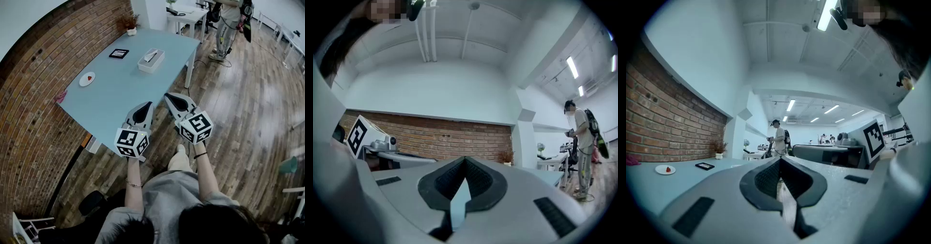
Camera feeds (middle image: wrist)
**Distance between the spot at column 420, row 97 and the brick wall at pixel column 454, row 140 please
Report lengths in mm.**
828 millimeters

**i need the depth for the brick wall at pixel column 454, row 140
Report lengths in mm.**
998 millimeters

**Of the spot at column 476, row 148 and the spot at column 418, row 67, which has the smaller depth?**
the spot at column 476, row 148

**What's the range from the camera to the spot at column 528, row 74? Report lengths in mm.**
879 millimeters

**Camera-to-spot at column 402, row 121 range? Report lengths in mm.**
936 millimeters

